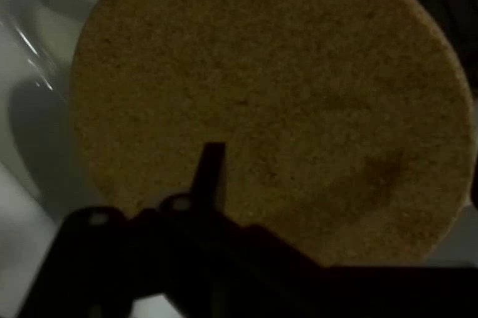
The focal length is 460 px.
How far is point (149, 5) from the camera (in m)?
0.189
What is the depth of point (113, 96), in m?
0.215
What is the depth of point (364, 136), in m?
0.190
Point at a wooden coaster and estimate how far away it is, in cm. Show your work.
Location: (261, 47)
Opposite edges: (80, 40), (473, 139)
Size in pixels = √((473 - 80)² + (139 - 40)²) = 405 px
Actual size ≈ 17.0 cm
Depth = focal length · actual size / size in pixels = 460 · 17.0 / 405 = 19.3 cm
